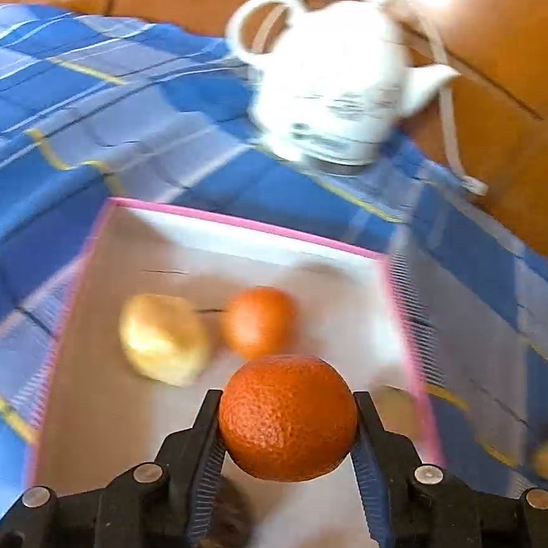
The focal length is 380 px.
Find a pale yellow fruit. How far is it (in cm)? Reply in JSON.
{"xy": [163, 334], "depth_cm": 16.7}
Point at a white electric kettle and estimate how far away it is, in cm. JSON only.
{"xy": [339, 79], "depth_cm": 29.8}
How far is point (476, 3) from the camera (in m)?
0.330
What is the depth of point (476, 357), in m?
0.286
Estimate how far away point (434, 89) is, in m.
0.335
